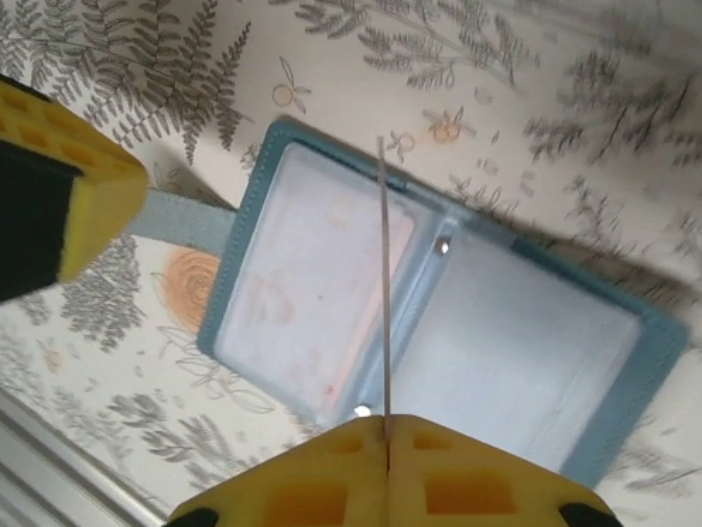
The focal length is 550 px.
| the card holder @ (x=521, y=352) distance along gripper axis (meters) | 0.070 |
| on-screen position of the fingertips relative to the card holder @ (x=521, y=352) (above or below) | below |
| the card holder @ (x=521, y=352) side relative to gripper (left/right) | right |
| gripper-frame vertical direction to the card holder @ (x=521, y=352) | down |
